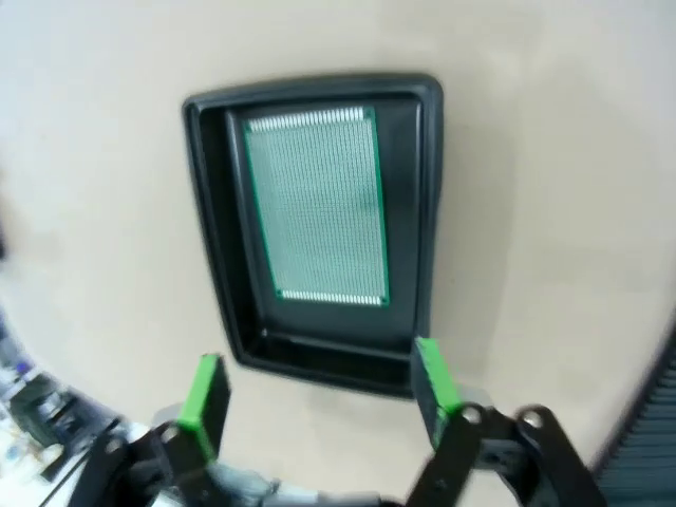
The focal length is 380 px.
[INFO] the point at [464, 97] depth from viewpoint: 17.1 cm
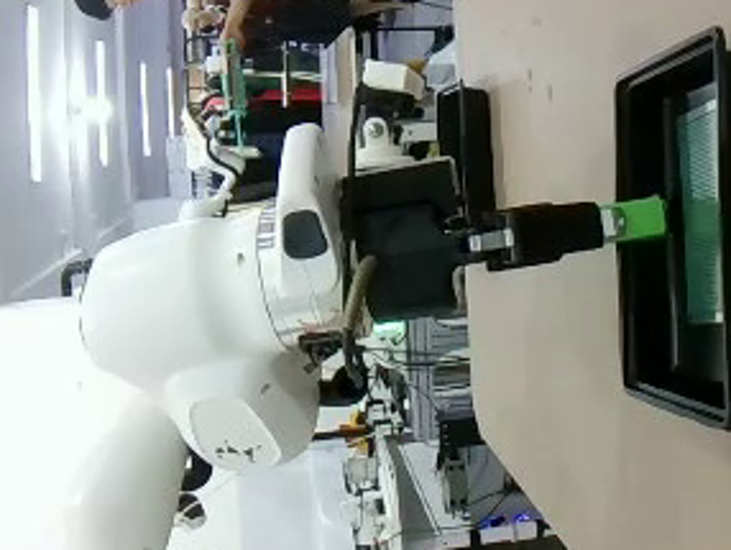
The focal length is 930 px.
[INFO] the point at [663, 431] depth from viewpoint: 56.5 cm
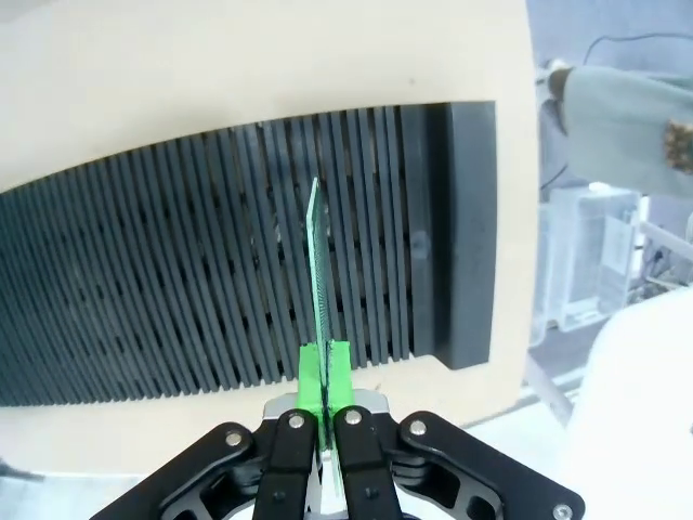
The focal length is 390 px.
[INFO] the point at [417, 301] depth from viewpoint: 25.7 cm
